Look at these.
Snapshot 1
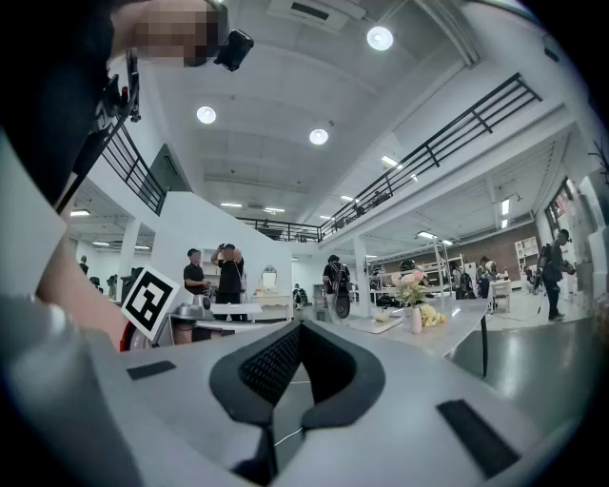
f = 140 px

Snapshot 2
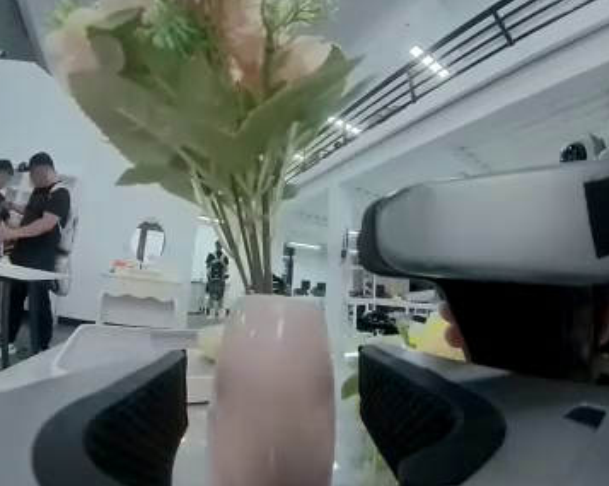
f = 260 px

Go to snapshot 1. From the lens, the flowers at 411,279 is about 0.53 m away.
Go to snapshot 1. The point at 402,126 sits 2.53 m from the camera.
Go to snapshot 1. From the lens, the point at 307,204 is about 7.45 m away.
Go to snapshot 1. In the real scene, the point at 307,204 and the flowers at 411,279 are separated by 7.35 m, point to point.
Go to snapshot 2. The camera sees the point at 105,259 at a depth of 2.55 m.
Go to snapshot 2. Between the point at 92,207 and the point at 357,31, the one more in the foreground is the point at 92,207.
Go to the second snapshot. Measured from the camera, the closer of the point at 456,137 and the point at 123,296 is the point at 456,137.
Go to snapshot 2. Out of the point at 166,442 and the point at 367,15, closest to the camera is the point at 166,442.
